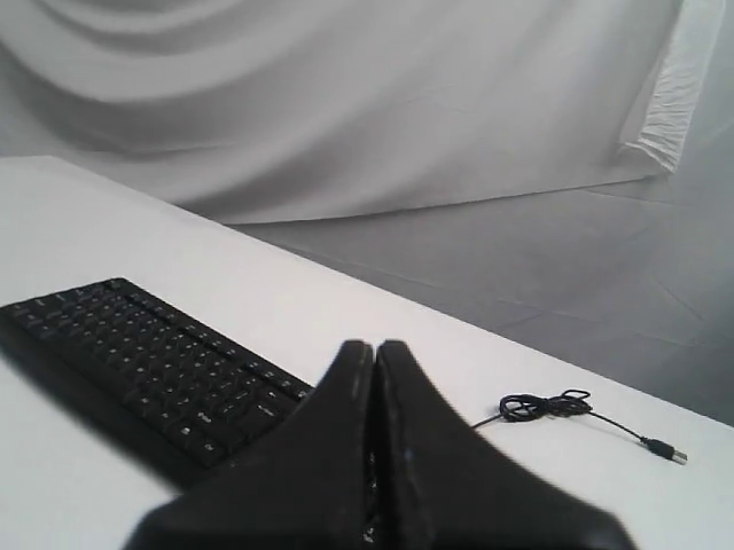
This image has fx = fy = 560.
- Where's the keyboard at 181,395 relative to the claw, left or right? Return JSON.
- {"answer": "left"}
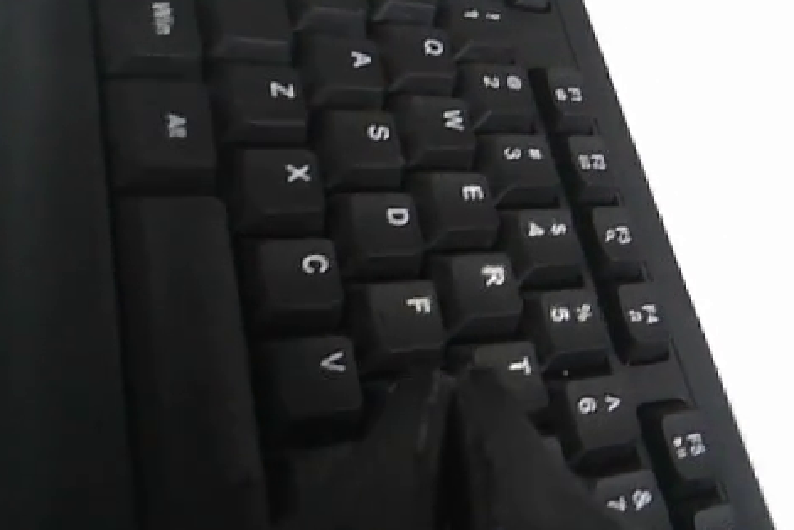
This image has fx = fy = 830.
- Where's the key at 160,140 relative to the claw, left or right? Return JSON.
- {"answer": "left"}
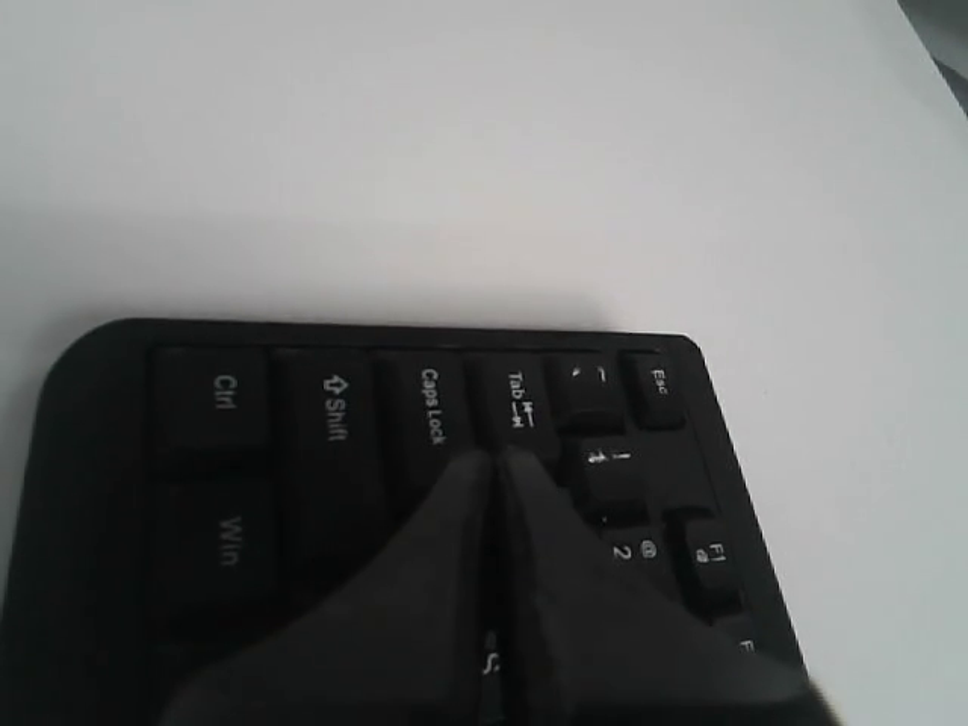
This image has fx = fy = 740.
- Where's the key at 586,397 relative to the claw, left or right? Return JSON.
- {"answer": "right"}
